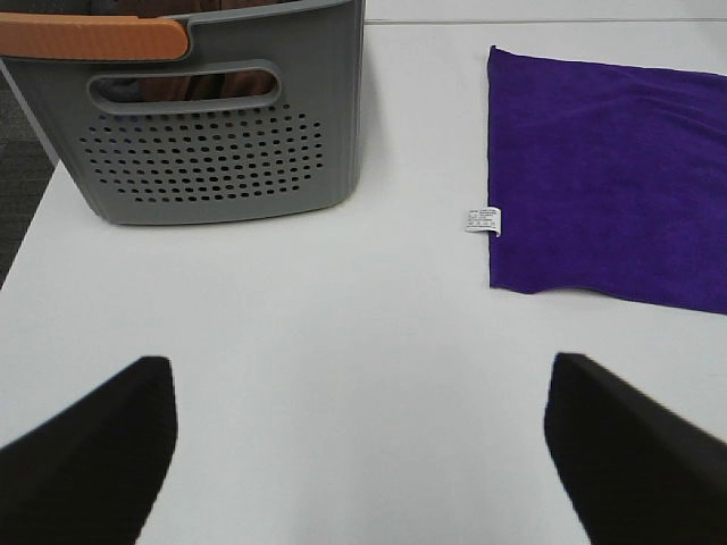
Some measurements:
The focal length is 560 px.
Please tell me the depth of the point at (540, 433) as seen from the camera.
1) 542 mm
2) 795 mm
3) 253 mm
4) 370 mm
4)
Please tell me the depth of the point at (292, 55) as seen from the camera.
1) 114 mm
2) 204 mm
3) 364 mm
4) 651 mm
3)
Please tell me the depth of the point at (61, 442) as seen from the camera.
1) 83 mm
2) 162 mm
1)
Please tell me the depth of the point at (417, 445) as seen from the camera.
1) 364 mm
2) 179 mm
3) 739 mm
1)
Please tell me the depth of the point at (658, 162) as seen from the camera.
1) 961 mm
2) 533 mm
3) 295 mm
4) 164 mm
2)
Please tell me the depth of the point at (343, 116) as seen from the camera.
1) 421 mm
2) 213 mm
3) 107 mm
1)
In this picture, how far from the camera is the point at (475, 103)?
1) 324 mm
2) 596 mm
2)
